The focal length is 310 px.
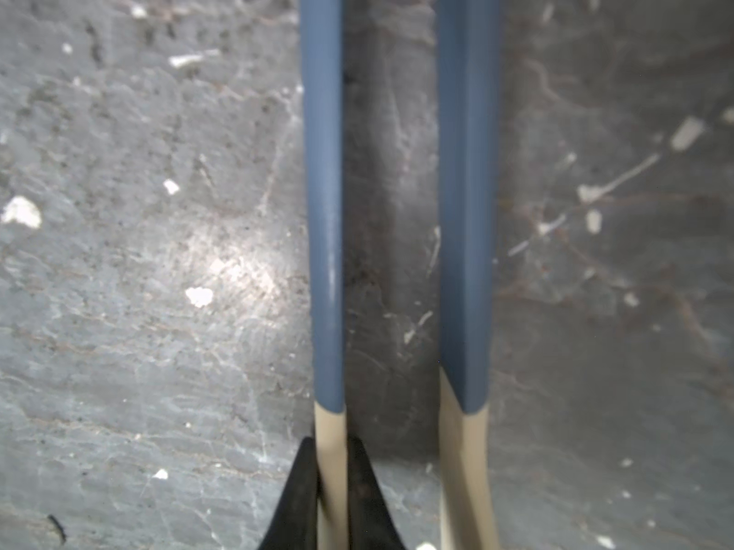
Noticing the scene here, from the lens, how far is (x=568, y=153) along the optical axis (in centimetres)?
6.8

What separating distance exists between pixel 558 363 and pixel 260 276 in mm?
80

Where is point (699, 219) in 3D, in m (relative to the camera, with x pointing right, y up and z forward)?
(0.069, 0.011, 0.072)

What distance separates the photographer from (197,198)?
72 mm

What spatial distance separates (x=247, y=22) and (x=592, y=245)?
8.6 centimetres

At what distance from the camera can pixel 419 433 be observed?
0.309 ft

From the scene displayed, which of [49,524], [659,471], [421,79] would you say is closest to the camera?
[421,79]

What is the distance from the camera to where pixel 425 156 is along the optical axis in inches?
2.70

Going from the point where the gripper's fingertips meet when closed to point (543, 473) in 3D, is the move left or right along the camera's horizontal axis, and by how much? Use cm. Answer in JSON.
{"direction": "right", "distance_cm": 6.1}

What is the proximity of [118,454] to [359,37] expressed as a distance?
0.470 feet

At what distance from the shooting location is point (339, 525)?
6.1 cm

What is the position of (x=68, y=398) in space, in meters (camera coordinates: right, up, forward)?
(-0.102, -0.039, 0.094)

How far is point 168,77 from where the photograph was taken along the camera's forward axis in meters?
0.063

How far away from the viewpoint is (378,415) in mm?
93

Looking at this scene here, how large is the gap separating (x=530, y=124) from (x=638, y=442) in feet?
0.284

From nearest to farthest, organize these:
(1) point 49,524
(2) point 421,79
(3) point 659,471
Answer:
1. (2) point 421,79
2. (3) point 659,471
3. (1) point 49,524

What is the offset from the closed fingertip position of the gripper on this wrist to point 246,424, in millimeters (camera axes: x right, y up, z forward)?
(-30, 6, 1)

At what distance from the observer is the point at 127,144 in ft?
0.222

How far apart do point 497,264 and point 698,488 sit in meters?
0.089

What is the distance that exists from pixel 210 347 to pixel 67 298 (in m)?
0.044

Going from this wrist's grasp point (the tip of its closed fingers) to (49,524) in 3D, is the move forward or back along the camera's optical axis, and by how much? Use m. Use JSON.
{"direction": "forward", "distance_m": 0.023}

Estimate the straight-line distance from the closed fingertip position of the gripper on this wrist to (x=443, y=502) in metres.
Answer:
0.036

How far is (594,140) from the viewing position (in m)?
0.067

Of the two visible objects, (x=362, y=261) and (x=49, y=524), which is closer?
(x=362, y=261)

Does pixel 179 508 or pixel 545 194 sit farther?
pixel 179 508

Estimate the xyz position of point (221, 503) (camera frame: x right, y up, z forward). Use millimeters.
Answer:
(-54, -79, 108)
